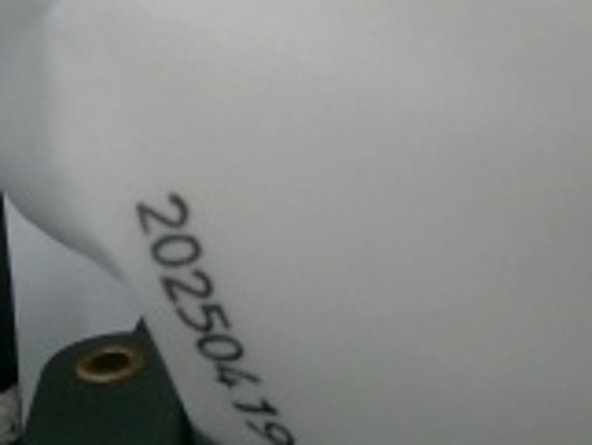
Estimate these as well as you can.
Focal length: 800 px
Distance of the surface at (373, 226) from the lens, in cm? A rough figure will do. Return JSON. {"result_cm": 6}
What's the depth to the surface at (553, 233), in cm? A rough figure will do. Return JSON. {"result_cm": 5}
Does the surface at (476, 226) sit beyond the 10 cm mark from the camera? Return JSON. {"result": false}
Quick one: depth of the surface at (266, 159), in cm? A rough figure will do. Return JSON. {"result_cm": 6}
